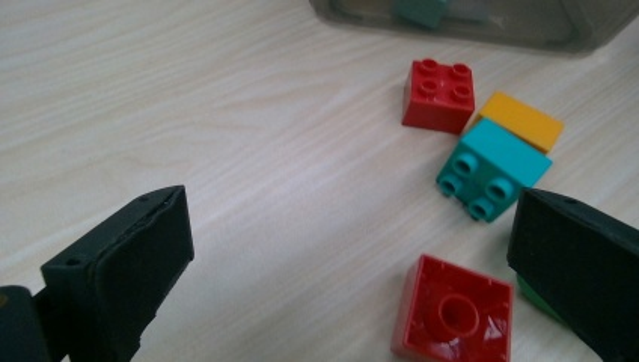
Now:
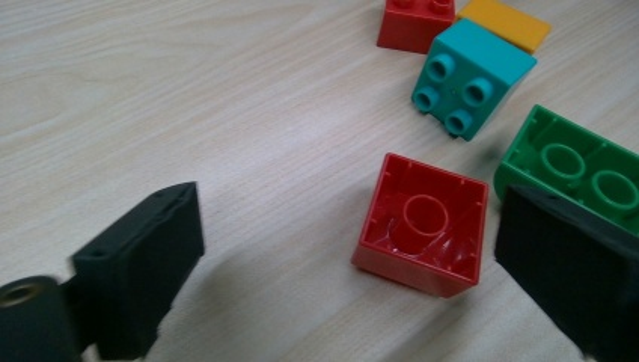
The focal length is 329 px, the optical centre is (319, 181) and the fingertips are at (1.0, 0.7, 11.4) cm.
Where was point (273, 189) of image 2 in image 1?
[317, 274]
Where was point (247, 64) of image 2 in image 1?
[286, 146]
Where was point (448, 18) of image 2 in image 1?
[469, 107]
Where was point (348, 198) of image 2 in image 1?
[383, 283]
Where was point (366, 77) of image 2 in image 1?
[394, 158]
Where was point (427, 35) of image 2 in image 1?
[449, 119]
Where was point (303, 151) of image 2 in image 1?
[341, 236]
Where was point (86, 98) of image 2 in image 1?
[145, 184]
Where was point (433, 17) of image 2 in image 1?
[454, 105]
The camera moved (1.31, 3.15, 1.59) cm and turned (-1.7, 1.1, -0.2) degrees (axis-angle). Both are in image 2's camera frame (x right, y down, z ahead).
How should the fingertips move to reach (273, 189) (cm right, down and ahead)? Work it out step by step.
Same point in image 1: (317, 274)
Lens distortion: small
Corrected for the turn = (317, 274) rotated by (1.7, -1.1, 0.2) degrees = (310, 264)
Disparity in y = 264 - 189 = 75 px
Pixels from centre = 264 - 181 = 83 px
Depth = (focal length * move down - pixels from centre * move ahead) / disparity = (329 * 3.15 - 83 * 1.59) / 75 = (1036.35 - 131.97) / 75 = 904.38 / 75 = 12.1 cm
Right of the camera = (x - centre x) * depth / focal length = (273 - 319) * 12.1 / 329 = -1.7 cm
Down from the camera = (y - centre y) * depth / focal length = (189 - 181) * 12.1 / 329 = 0.3 cm
From the fingertips = (right, down, depth) - fingertips = (-1.7, 0.3, 12.1) - (1.0, 0.7, 11.4) = (-2.7, -0.4, 0.7) cm
If I closed now, would that point be between the fingertips? maybe
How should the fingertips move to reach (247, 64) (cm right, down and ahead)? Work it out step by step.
Same point in image 1: (286, 146)
Lens distortion: small
Corrected for the turn = (286, 146) rotated by (1.7, -1.1, 0.2) degrees = (280, 136)
Disparity in y = 136 - 64 = 72 px
Pixels from centre = 136 - 181 = -45 px
Depth = (focal length * move down - pixels from centre * move ahead) / disparity = (329 * 3.15 - (-45) * 1.59) / 72 = (1036.35 - (-71.55)) / 72 = 1107.9 / 72 = 15.4 cm
Right of the camera = (x - centre x) * depth / focal length = (247 - 319) * 15.4 / 329 = -3.4 cm
Down from the camera = (y - centre y) * depth / focal length = (64 - 181) * 15.4 / 329 = -5.5 cm
From the fingertips = (right, down, depth) - fingertips = (-3.4, -5.5, 15.4) - (1.0, 0.7, 11.4) = (-4.4, -6.2, 4.0) cm
If I closed now, would that point be between the fingertips? no
